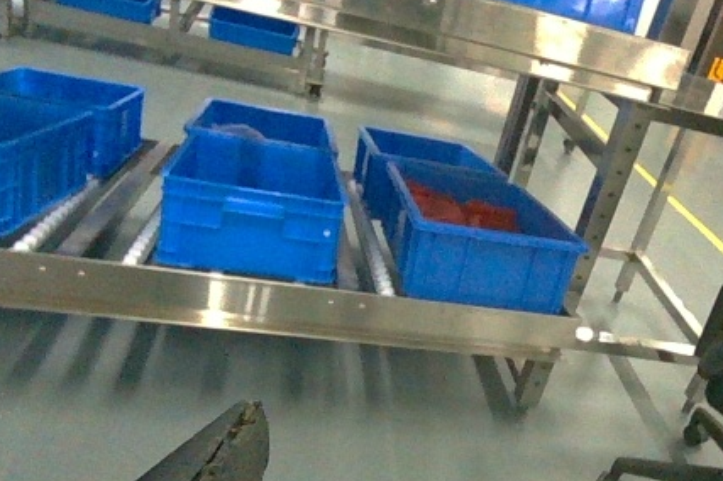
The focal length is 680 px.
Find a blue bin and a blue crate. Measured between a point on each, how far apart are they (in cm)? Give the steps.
Blue bin: pixel (449, 263), depth ≈ 131.7 cm
Blue crate: pixel (249, 205), depth ≈ 121.7 cm
Offset in the image plane ≈ 37.2 cm
Depth offset = 131.7 − 121.7 = 10.0 cm
Total distance = √(offset in the image plane² + depth offset²) = √(37.2² + 10.0²) = 38.5 cm
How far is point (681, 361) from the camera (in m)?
1.747
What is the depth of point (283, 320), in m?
1.264
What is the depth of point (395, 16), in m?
1.041
